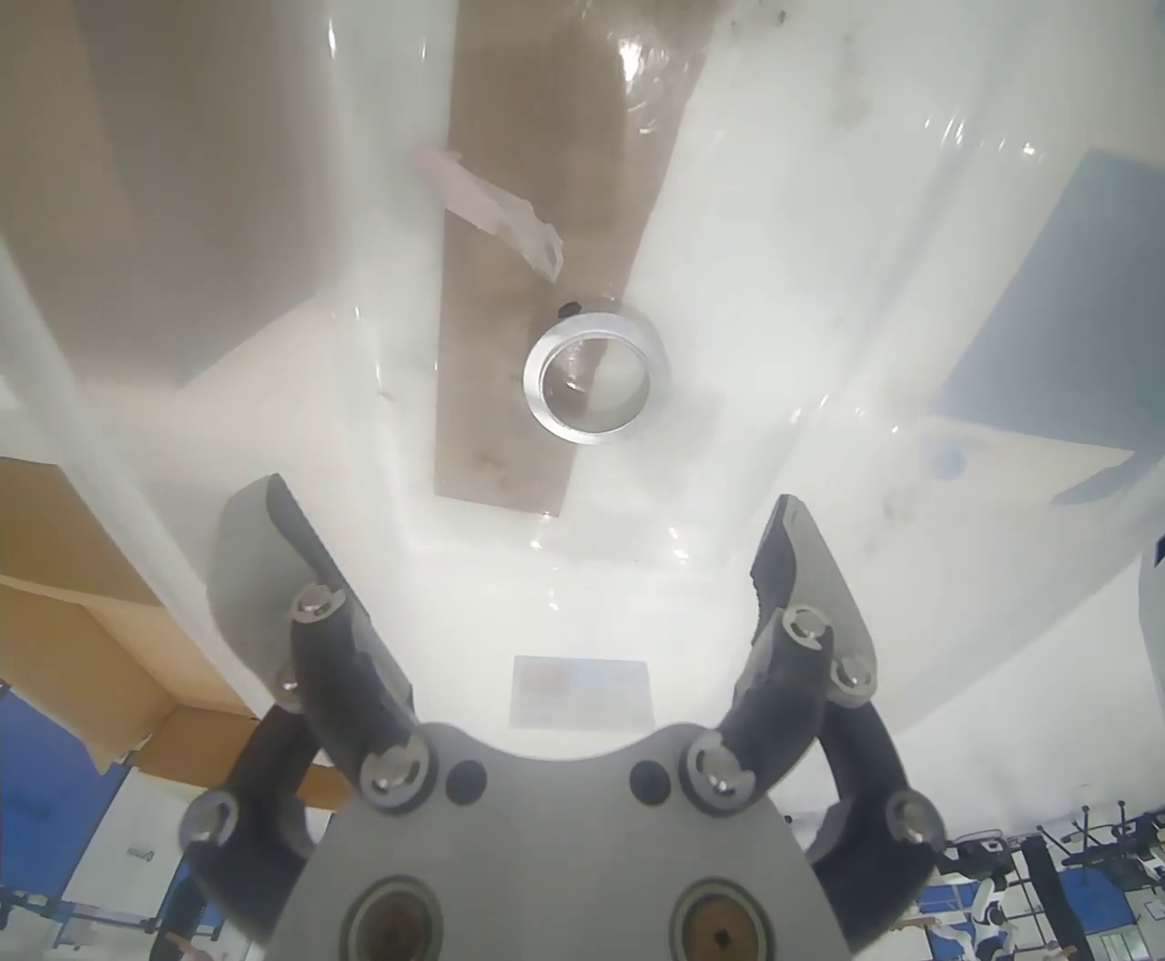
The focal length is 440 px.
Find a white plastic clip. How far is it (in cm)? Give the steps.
Position in the image: (493, 213)
Edges: (416, 156), (562, 258)
Size in the image = sqrt((562 - 416)^2 + (258 - 156)^2) = 178 px
Actual size ≈ 5.4 cm
Depth = focal length * actual size / size in the image = 440 * 5.4 / 178 = 13.3 cm
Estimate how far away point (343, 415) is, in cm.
19.0
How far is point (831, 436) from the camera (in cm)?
18.1
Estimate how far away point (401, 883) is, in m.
0.05
